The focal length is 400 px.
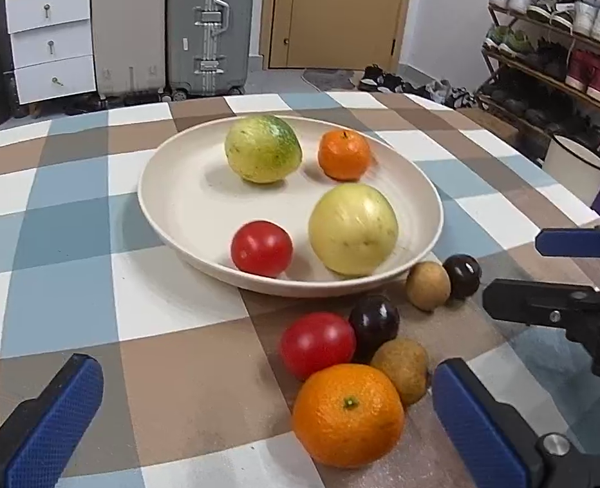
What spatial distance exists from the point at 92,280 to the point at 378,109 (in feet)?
1.244

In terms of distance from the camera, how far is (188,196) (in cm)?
26.0

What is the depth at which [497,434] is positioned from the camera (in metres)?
0.072

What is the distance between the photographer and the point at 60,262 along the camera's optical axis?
0.201 meters

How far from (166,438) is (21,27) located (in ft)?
5.298

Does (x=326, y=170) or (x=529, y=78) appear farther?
(x=529, y=78)

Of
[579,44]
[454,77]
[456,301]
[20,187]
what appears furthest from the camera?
[454,77]

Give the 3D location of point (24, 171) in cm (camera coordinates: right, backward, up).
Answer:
(-22.8, -26.8, 6.1)

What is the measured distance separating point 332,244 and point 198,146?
15.6cm

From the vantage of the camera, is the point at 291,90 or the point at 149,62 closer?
the point at 149,62

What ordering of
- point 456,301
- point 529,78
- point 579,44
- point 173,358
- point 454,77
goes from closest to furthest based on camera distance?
point 173,358 < point 456,301 < point 579,44 < point 529,78 < point 454,77

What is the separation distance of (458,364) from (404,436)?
0.228ft

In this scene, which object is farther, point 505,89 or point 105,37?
point 505,89

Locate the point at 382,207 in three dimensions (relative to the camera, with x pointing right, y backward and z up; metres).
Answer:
(0.041, -0.194, 0.018)

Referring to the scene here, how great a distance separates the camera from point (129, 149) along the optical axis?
1.021 ft

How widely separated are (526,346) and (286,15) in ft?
7.090

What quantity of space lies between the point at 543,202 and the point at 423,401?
278 millimetres

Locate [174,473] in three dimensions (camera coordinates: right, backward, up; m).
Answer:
(-0.046, -0.127, -0.088)

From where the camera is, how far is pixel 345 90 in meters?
1.916

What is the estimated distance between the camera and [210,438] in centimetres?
14.2

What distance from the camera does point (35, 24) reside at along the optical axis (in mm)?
1070

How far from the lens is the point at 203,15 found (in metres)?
1.321

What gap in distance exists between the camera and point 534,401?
16.9cm
